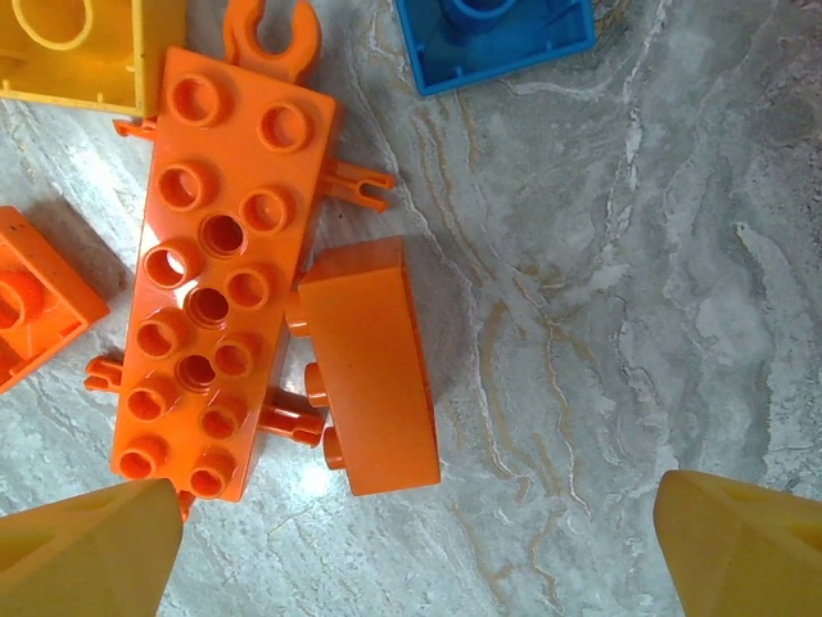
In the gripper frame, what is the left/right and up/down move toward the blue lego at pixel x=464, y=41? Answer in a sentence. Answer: The gripper should go 10 millimeters to the right and 78 millimeters up.
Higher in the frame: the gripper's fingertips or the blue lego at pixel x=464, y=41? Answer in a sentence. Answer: In the frame, the blue lego at pixel x=464, y=41 appears higher than the gripper's fingertips.
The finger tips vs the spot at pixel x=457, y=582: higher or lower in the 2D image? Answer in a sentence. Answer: In the 2D image, the finger tips appear higher than the spot at pixel x=457, y=582.
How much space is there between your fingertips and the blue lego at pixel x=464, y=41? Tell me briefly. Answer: About 92 millimeters from the blue lego at pixel x=464, y=41.
